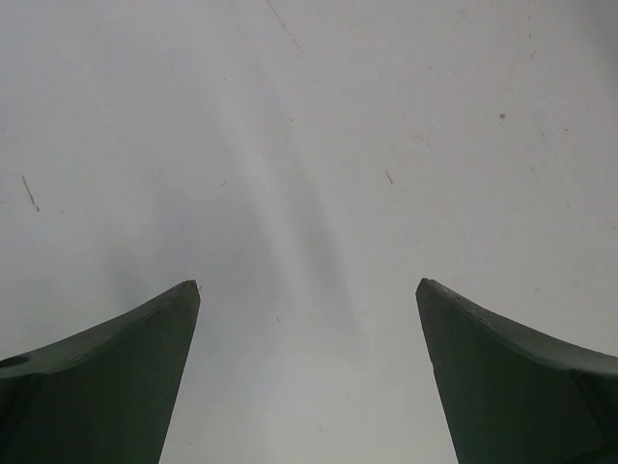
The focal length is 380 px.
Q: What's farther from the viewpoint: point (575, 291) or point (61, 44)? Answer in a sentence.
A: Point (575, 291) is further away.
Q: What's farther from the viewpoint: point (397, 406) or point (601, 52)? Answer in a sentence.
A: Point (601, 52) is further away.
Q: What's farther from the viewpoint: point (157, 361) or point (222, 301)? Answer in a sentence.
A: Point (222, 301) is further away.
Q: At what distance from the camera does point (591, 64) appear? Tell me briefly.
A: Estimated at 31.2 cm.
